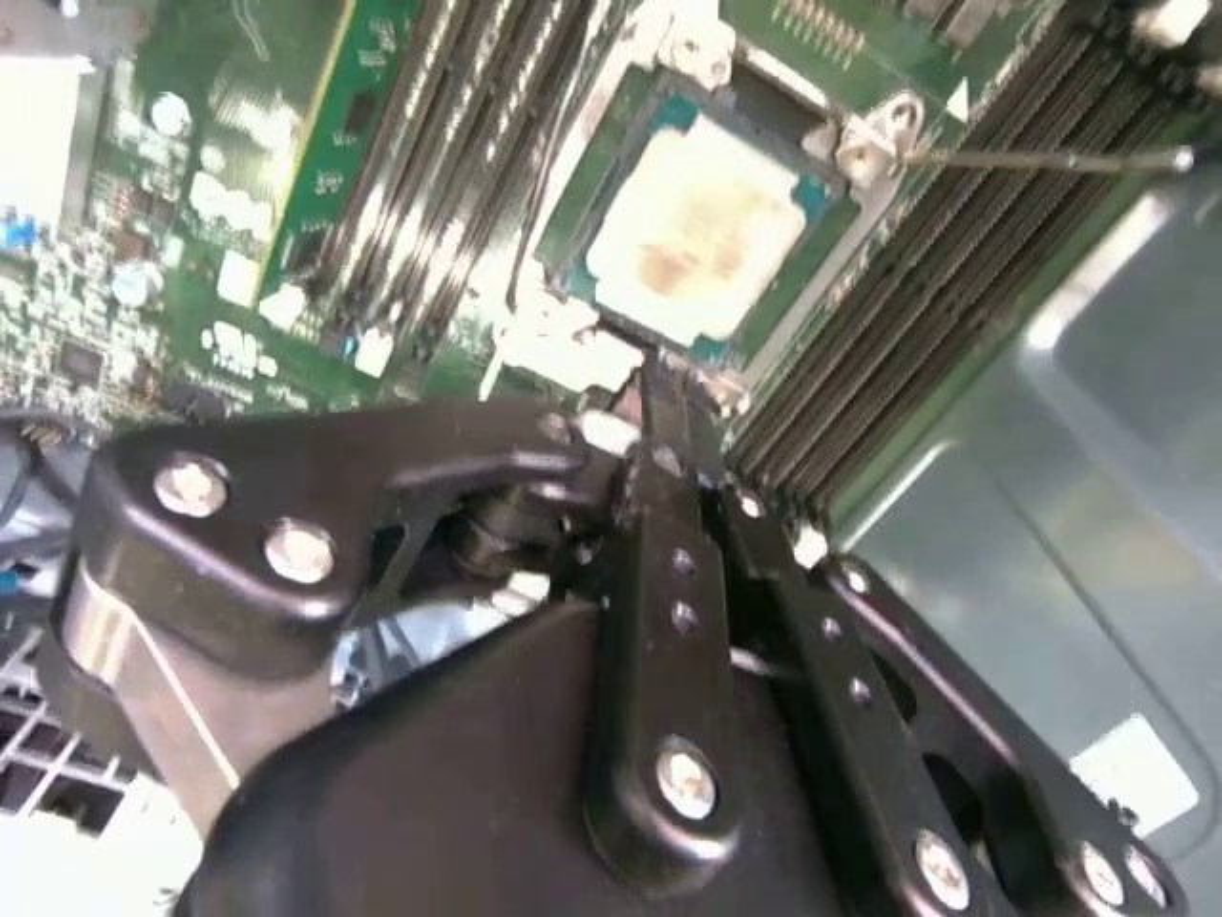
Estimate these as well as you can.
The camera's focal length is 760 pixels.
How far should the jaws open to grab the cpu @ 692,214? Tell me briefly.

To grasp the cpu @ 692,214, the gripper must open about 4cm.

Tell me the distance from the camera to the cpu @ 692,214. Tell me briefly.

The range from the camera to the cpu @ 692,214 is 18cm.

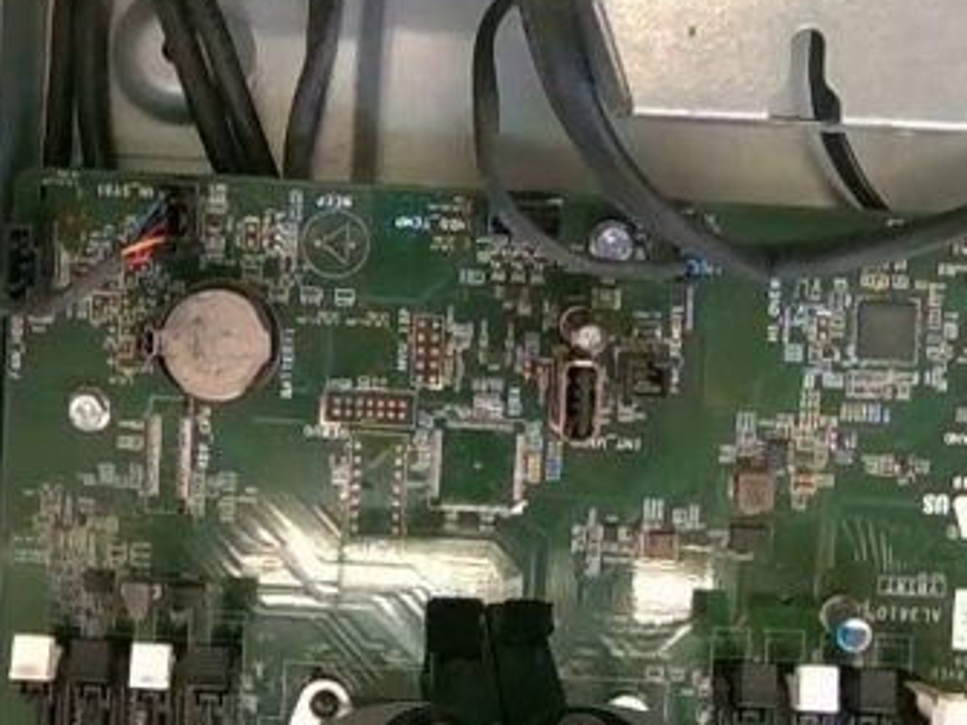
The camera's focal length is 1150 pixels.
How far should the jaws open to grab the round coin battery @ 212,339? Answer in a sentence.

To grasp the round coin battery @ 212,339, the gripper must open about 2cm.

Tell me the distance from the camera to the round coin battery @ 212,339. Answer in a sentence.

The range from the camera to the round coin battery @ 212,339 is 20cm.

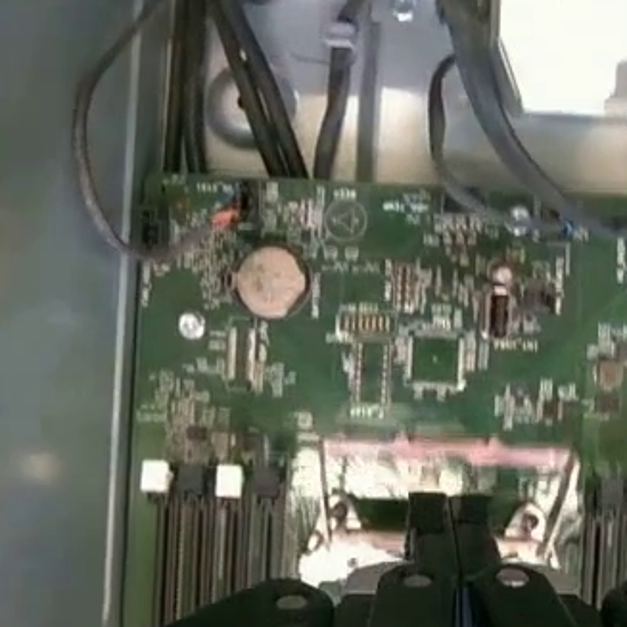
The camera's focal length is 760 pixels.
Tell me the distance from the camera to the round coin battery @ 269,275. Answer in a sentence.

The range from the camera to the round coin battery @ 269,275 is 22cm.

